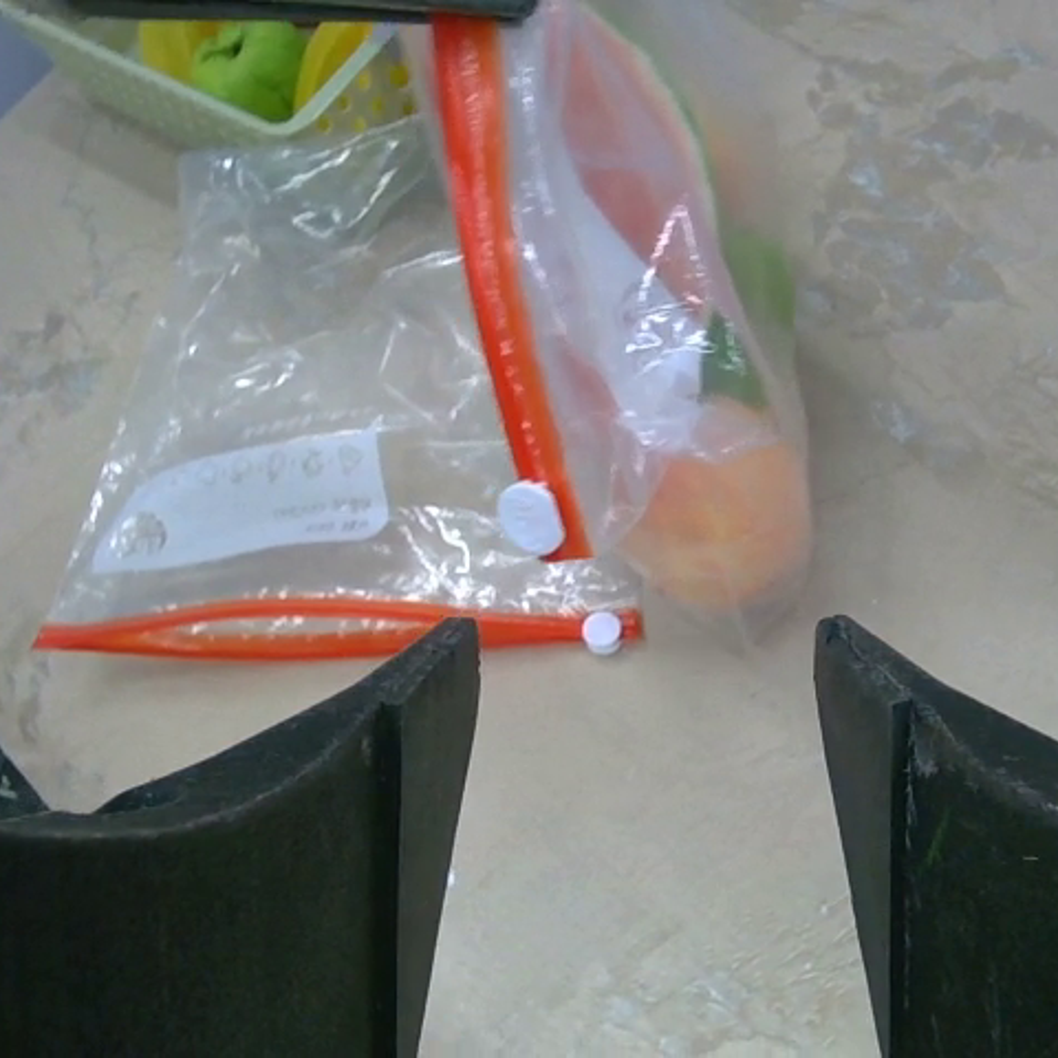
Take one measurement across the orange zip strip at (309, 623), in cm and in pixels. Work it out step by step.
Real size ≈ 2.6 cm
Edges: (309, 600), (309, 660)
Size in the image = 660 − 600 = 60 px
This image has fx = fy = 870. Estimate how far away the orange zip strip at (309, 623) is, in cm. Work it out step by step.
Depth = focal length × real size / size in the image = 870 × 2.6 / 60 = 37.7 cm
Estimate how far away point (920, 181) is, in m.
0.410
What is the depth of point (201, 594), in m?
0.408
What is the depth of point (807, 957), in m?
0.305
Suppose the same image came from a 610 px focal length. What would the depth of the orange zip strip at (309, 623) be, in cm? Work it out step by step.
Depth = focal length × real size / size in the image = 610 × 2.6 / 60 = 26.4 cm
